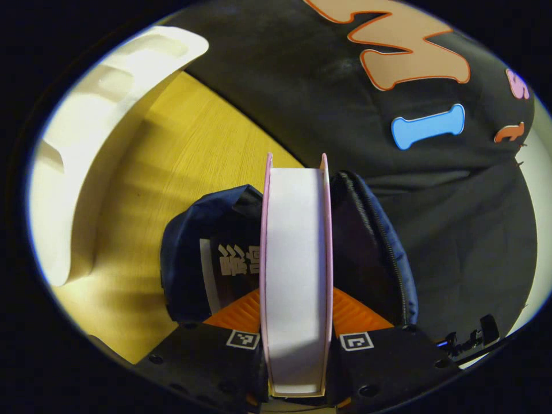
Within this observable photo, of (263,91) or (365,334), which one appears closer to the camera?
(365,334)

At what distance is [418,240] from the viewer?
2.070 feet

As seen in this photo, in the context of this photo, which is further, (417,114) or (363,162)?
(363,162)

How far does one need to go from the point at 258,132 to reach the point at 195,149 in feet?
0.728

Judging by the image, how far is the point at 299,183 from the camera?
0.110 meters

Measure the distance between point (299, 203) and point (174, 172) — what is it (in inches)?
9.53

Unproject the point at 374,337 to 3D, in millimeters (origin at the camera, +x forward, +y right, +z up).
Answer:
(56, 43, -70)

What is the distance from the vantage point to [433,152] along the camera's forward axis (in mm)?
367

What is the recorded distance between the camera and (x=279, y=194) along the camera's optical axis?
0.109 meters

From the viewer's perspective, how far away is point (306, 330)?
81 mm

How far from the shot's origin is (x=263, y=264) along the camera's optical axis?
9.6cm

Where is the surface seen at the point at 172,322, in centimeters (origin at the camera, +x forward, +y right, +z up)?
(18.1, -15.5, -18.0)

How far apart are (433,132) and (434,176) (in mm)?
178

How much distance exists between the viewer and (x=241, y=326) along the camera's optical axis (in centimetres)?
8.0

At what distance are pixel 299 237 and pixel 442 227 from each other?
83.6 cm

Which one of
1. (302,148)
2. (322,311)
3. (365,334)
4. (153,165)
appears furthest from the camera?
(302,148)

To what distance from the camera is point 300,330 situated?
0.266 ft

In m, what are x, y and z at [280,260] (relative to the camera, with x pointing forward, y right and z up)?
(0.097, 0.002, -0.033)

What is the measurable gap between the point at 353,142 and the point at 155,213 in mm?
474

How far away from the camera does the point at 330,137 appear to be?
1.434 feet

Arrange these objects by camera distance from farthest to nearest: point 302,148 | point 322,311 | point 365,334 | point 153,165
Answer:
point 302,148, point 153,165, point 322,311, point 365,334

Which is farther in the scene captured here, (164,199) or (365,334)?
(164,199)

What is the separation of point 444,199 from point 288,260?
70.1 centimetres
